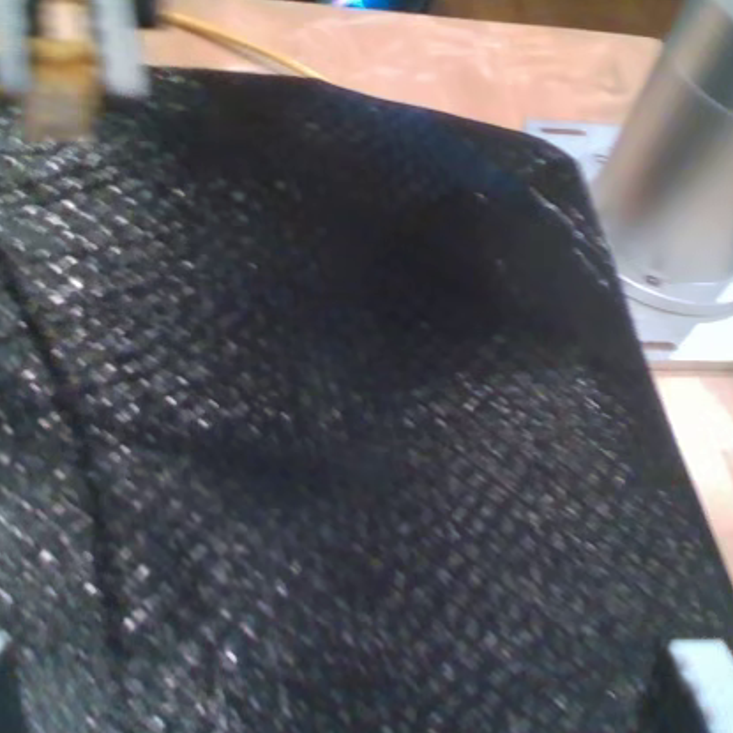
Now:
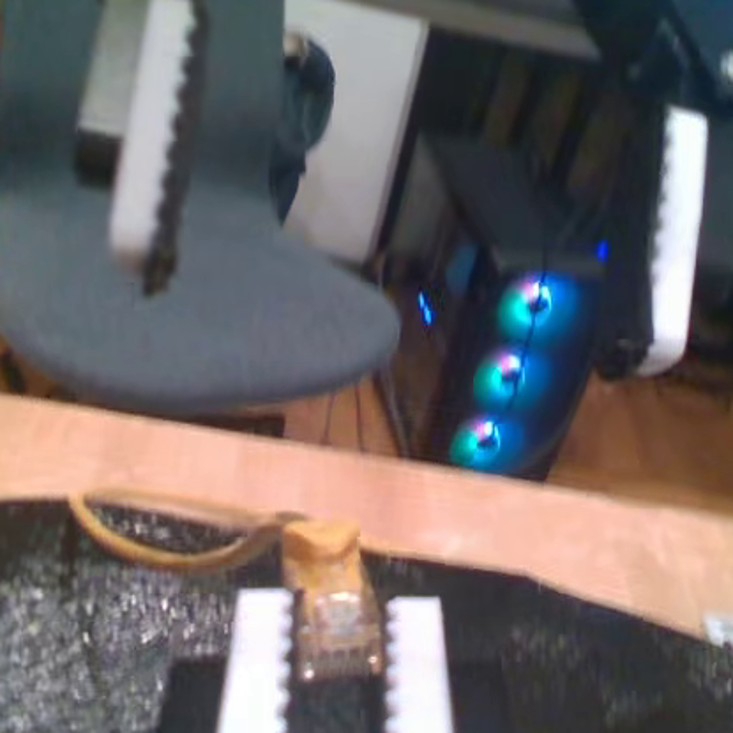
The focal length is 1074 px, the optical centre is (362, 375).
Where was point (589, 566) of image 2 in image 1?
[408, 84]
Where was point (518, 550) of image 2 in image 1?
[332, 74]
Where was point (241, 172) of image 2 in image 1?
out of view
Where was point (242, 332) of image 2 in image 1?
out of view
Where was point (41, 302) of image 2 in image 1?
out of view
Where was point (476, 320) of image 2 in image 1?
out of view
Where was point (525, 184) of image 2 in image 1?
out of view
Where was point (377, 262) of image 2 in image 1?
out of view
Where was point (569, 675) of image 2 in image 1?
[361, 171]
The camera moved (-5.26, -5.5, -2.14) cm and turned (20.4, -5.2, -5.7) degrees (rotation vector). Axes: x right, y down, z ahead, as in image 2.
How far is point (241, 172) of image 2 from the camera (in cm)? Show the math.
Same point in image 1: out of view, so can't triangulate
Depth by eye ≈ 171.3 cm
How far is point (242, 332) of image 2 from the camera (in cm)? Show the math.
Same point in image 1: out of view, so can't triangulate
Depth by eye ≈ 138.3 cm
